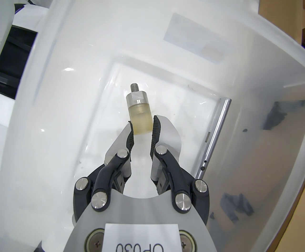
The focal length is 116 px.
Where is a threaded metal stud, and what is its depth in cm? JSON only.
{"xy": [139, 112], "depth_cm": 12.0}
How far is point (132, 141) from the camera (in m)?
0.112
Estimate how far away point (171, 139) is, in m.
0.094
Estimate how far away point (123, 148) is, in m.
0.091
